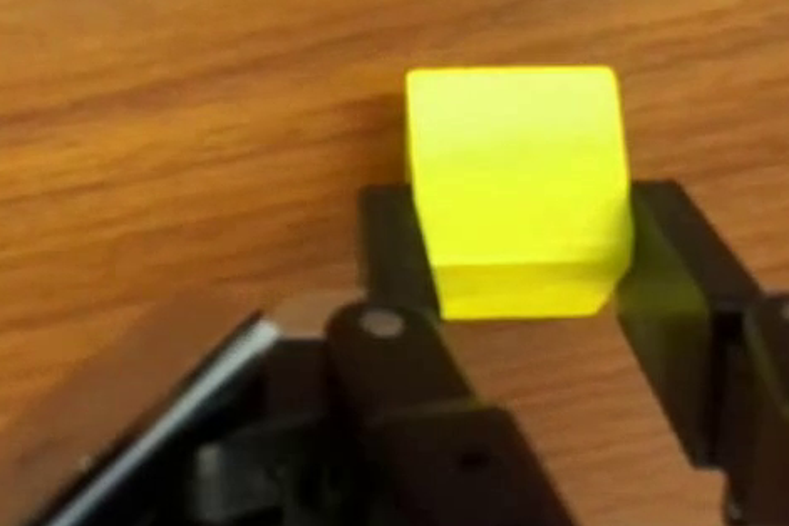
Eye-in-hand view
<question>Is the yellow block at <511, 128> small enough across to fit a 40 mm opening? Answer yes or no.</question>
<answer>yes</answer>
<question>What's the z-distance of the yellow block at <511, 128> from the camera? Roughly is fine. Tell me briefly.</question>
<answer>The camera is 166 mm from the yellow block at <511, 128>.</answer>
